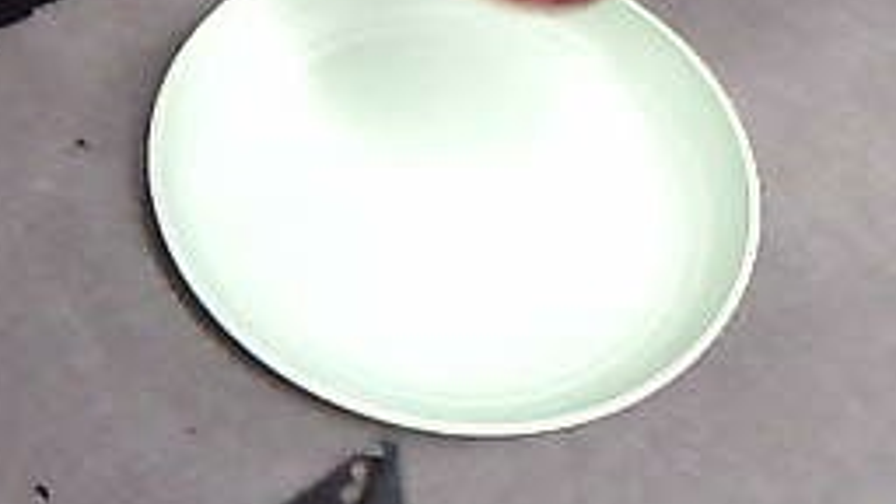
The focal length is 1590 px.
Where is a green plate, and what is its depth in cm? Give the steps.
Pixel: (470, 211)
Opposite edges: (156, 115), (748, 274)
Size in pixels = sqrt((748 - 156)^2 + (274 - 115)^2) = 613 px
Actual size ≈ 19.8 cm
Depth = focal length * actual size / size in pixels = 1590 * 19.8 / 613 = 51.4 cm
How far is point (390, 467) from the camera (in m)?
0.133
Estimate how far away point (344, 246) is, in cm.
51.6
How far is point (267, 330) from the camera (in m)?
0.485
